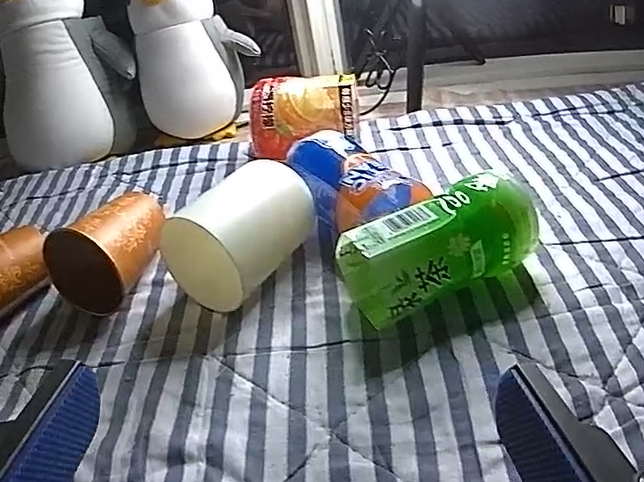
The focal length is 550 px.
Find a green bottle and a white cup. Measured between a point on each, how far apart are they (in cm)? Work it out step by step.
Green bottle: pixel (404, 259), depth ~ 30.1 cm
White cup: pixel (235, 235), depth ~ 33.6 cm
Offset in the image plane ~ 9.8 cm
Depth offset = 33.6 - 30.1 = 3.5 cm
Distance = sqrt(offset in the image plane**2 + depth offset**2) = sqrt(9.8**2 + 3.5**2) = 10.4 cm
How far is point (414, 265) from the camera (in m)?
0.302
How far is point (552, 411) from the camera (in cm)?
9.0
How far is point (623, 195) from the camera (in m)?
0.390
